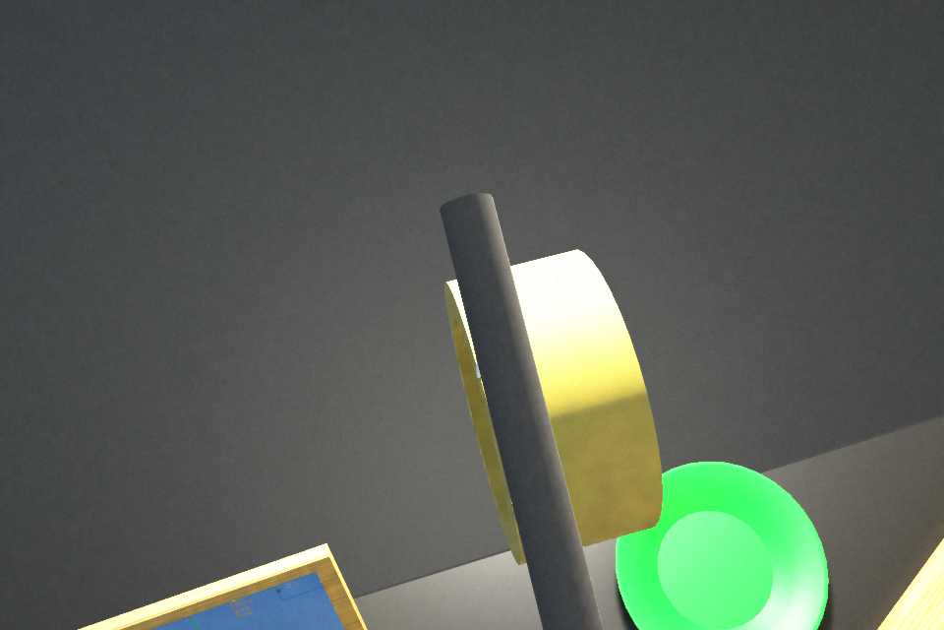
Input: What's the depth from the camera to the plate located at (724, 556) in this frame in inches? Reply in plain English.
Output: The camera is 24.1 inches from the plate located at (724, 556).
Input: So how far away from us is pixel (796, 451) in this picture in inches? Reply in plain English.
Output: The camera is 49.5 inches from pixel (796, 451).
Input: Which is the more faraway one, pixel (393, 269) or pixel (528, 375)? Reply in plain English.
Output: Pixel (393, 269) sits farther back.
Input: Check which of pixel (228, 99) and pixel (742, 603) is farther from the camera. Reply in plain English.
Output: The farther one is pixel (228, 99).
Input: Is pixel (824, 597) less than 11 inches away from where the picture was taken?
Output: no
